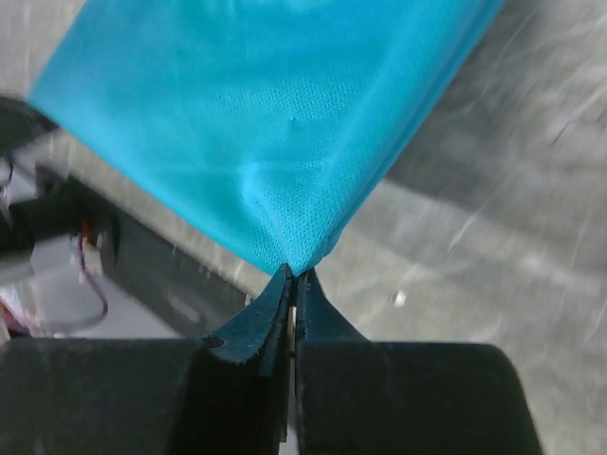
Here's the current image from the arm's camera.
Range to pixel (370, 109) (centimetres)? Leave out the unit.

13.5

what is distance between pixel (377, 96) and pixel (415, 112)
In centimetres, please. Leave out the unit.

1.5

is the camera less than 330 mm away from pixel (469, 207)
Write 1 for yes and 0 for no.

1

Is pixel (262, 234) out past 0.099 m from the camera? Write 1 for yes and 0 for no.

1

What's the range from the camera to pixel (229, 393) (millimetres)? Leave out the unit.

46

